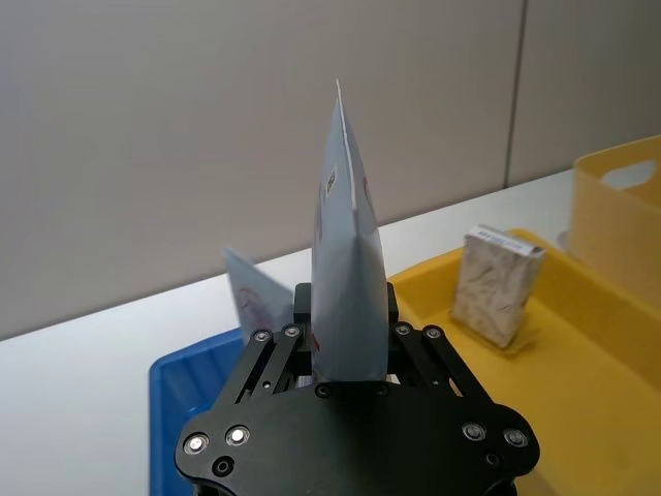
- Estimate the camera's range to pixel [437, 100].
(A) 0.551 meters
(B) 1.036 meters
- A
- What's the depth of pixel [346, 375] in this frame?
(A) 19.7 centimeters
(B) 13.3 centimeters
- B
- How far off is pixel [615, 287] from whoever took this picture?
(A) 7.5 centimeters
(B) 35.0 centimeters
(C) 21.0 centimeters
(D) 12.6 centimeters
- B
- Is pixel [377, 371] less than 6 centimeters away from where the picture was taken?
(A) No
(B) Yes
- A
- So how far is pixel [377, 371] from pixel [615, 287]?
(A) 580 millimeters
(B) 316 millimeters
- B
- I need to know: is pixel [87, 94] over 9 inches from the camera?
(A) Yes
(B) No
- A
